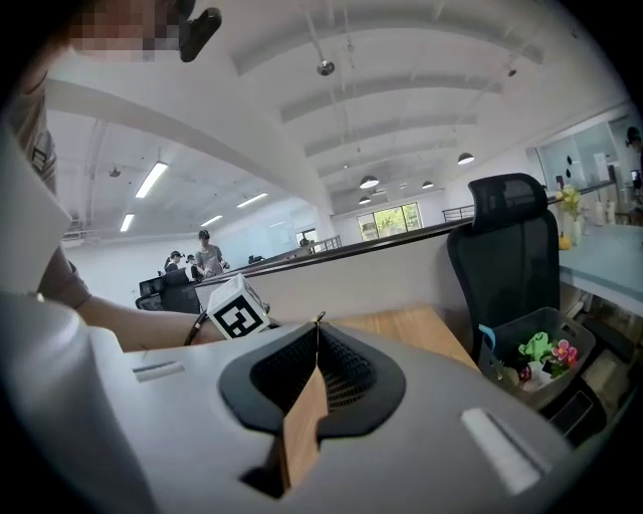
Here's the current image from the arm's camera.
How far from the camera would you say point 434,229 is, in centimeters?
50.9
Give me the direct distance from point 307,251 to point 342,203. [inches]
157.9
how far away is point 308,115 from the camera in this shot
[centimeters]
266.9
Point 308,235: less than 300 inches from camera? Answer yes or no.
Yes
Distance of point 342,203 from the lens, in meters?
6.330
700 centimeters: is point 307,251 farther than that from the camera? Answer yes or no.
No
